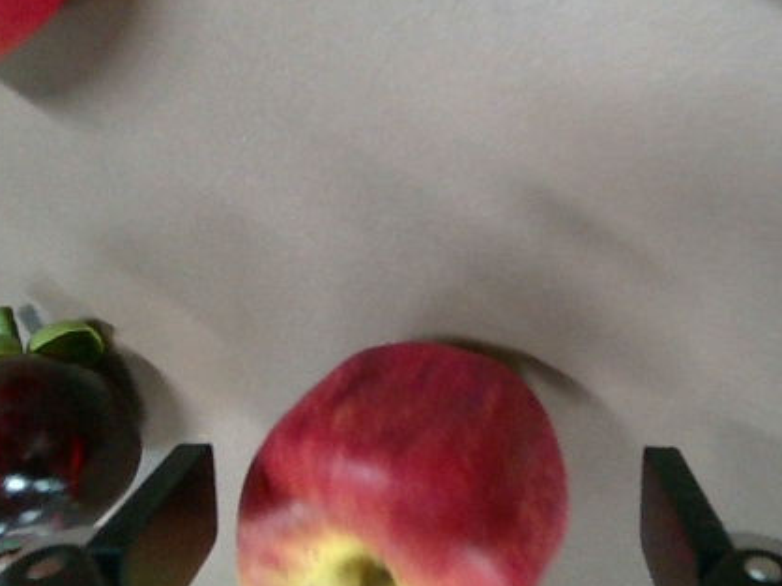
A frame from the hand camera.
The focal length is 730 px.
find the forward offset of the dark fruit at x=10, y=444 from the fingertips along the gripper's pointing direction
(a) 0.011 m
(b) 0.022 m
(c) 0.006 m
b
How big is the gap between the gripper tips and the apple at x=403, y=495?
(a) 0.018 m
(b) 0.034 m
b
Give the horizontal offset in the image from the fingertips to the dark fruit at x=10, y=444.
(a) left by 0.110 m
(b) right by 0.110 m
a
